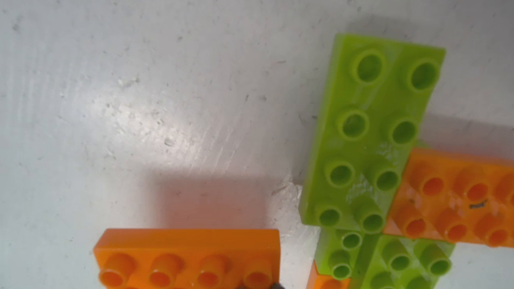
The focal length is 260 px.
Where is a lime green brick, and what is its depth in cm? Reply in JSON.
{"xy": [382, 80], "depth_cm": 8.4}
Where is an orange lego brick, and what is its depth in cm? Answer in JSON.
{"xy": [168, 272], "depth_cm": 8.9}
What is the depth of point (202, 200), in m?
0.120
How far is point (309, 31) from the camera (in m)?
0.095
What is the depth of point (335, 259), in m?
0.110
